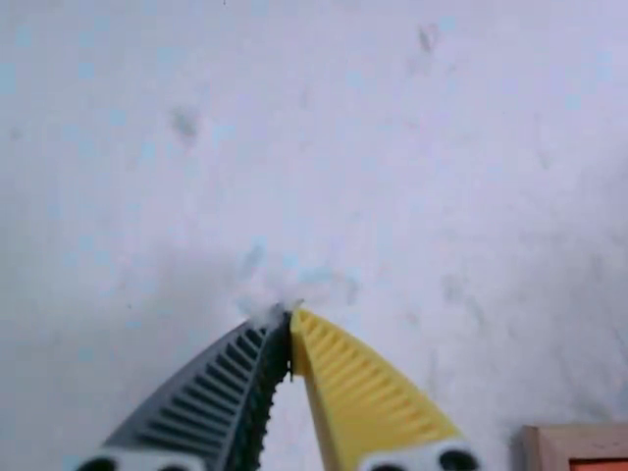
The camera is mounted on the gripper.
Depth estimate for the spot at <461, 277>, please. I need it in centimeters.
17.0 cm
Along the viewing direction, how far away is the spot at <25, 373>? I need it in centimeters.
14.7 cm
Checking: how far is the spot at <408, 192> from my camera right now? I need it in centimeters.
18.0 cm
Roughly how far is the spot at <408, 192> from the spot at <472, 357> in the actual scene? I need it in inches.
2.6 in
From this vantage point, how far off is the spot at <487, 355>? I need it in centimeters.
16.1 cm
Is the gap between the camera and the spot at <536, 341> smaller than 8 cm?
no
